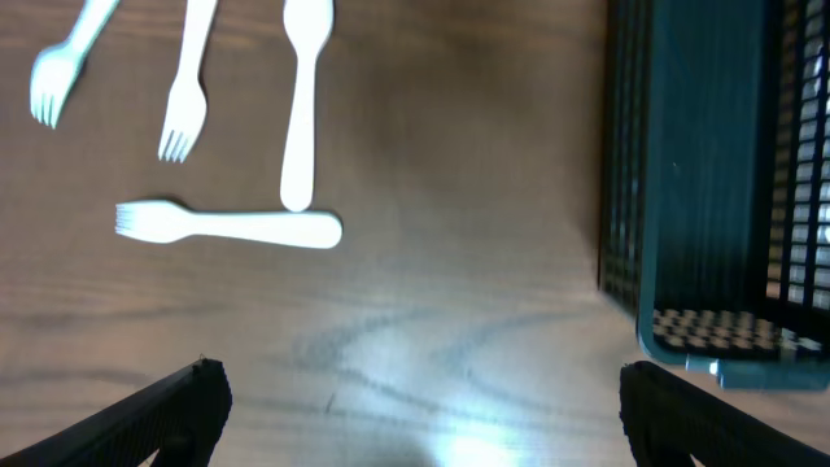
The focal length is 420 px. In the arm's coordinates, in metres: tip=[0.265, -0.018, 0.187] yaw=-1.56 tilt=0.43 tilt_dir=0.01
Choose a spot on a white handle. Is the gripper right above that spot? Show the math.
White handle: at (304, 228)
Where the gripper would land: (415, 276)
Gap right in the image ≈ -0.078 m
Gap up in the image ≈ 0.033 m
Image right, in the arm's axes = (cos(yaw), sin(yaw)) = (cos(-1.56), sin(-1.56)) = (0.011, -1.000)
Image up, in the arm's axes = (-sin(yaw), cos(yaw)) = (1.000, 0.011)
Move = gap right × image right + gap up × image up = -0.078 × (0.011, -1.000) + 0.033 × (1.000, 0.011) = (0.032, 0.078) m
Goal = tip + move = (0.265, -0.018) + (0.032, 0.078) = (0.297, 0.060) m
Length of the move = √(0.032² + 0.078²) = 0.084 m
Lined up (within 0.02 m)? 0.084 ≥ 0.02, so no
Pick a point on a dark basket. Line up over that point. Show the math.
Dark basket: at (716, 245)
Where the gripper would land: (415, 276)
Gap right in the image ≈ 0.208 m
Gap up in the image ≈ 0.024 m
Image right, in the arm's axes = (cos(yaw), sin(yaw)) = (cos(-1.56), sin(-1.56)) = (0.011, -1.000)
Image up, in the arm's axes = (-sin(yaw), cos(yaw)) = (1.000, 0.011)
Move = gap right × image right + gap up × image up = 0.208 × (0.011, -1.000) + 0.024 × (1.000, 0.011) = (0.026, -0.208) m
Goal = tip + move = (0.265, -0.018) + (0.026, -0.208) = (0.291, -0.226) m
Length of the move = √(0.026² + (-0.208)²) = 0.210 m
Already lined up (within 0.02 m)? 0.210 ≥ 0.02, so no
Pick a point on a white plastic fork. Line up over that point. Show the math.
White plastic fork: at (186, 101)
Where the gripper would land: (415, 276)
Gap right in the image ≈ -0.160 m
Gap up in the image ≈ 0.121 m
Image right, in the arm's axes = (cos(yaw), sin(yaw)) = (cos(-1.56), sin(-1.56)) = (0.011, -1.000)
Image up, in the arm's axes = (-sin(yaw), cos(yaw)) = (1.000, 0.011)
Move = gap right × image right + gap up × image up = -0.160 × (0.011, -1.000) + 0.121 × (1.000, 0.011) = (0.119, 0.161) m
Goal = tip + move = (0.265, -0.018) + (0.119, 0.161) = (0.384, 0.143) m
Length of the move = √(0.119² + 0.161²) = 0.200 m
Already lined up (within 0.02 m)? 0.200 ≥ 0.02, so no
